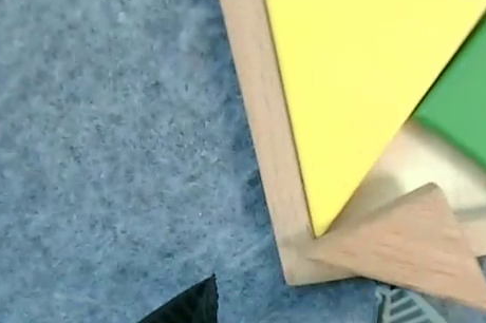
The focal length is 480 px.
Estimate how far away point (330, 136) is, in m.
0.107
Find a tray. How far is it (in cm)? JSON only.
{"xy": [254, 127], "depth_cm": 10.9}
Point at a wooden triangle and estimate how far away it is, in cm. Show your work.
Location: (414, 248)
Endpoints: (399, 286), (428, 183)
Size in pixels = √((428 - 399)² + (286 - 183)²) = 107 px
Actual size ≈ 2.3 cm
Depth = focal length · actual size / size in pixels = 480 · 2.3 / 107 = 10.3 cm
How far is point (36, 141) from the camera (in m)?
0.126
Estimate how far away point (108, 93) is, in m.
0.120
